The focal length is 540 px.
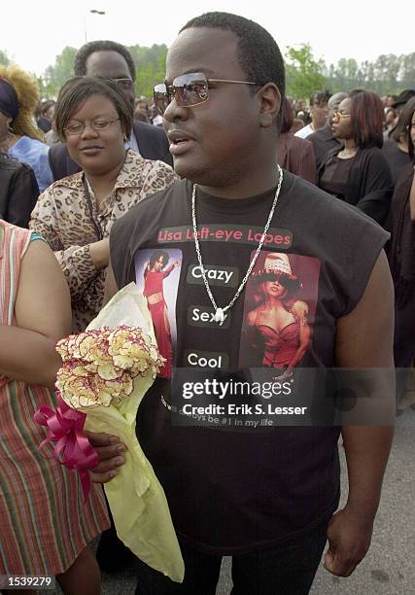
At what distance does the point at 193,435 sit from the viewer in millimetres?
1351

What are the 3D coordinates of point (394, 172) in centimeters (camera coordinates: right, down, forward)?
(153, -103, 440)

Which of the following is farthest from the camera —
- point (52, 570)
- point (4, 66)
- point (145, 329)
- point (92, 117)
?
point (4, 66)

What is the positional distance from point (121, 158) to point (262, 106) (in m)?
1.10

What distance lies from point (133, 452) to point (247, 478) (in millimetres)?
306

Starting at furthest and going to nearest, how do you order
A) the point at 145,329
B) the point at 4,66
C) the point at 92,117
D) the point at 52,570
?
the point at 4,66, the point at 92,117, the point at 52,570, the point at 145,329

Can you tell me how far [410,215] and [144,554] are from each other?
270 cm

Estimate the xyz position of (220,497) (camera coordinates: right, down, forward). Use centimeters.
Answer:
(3, 51, 137)

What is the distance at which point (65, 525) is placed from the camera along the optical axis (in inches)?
67.1

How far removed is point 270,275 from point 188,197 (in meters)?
0.32

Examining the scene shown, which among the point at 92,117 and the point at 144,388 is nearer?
the point at 144,388

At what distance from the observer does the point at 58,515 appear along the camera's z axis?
5.50ft

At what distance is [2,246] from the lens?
150 cm

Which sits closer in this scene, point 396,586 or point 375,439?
point 375,439

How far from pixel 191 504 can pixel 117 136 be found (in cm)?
149

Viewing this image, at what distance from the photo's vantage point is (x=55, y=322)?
1508 millimetres

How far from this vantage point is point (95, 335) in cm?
114

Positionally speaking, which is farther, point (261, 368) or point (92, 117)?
point (92, 117)

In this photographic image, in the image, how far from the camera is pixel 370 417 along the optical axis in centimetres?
137

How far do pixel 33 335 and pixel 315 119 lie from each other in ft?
24.0

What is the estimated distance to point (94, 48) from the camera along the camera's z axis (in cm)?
325

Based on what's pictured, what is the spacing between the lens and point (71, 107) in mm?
2168

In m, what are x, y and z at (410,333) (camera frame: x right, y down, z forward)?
(1.36, 0.24, 3.58)
